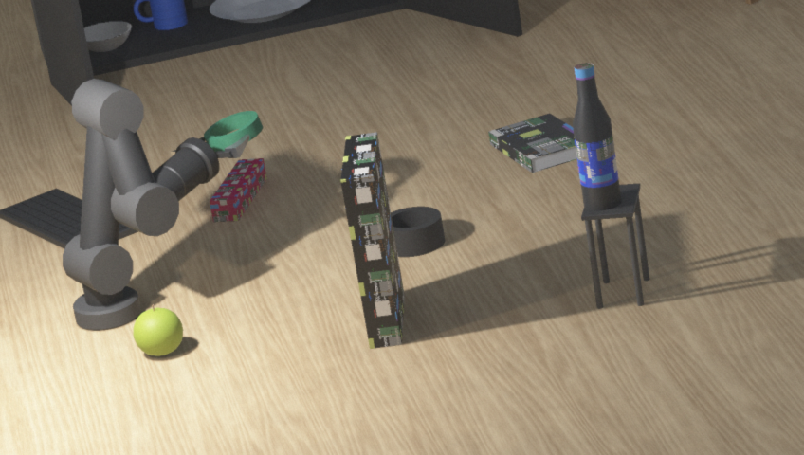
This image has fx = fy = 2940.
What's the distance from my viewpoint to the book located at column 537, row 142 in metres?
5.30 m.
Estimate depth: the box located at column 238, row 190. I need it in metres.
5.26 m.
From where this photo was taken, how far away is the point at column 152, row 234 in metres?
4.81 m.
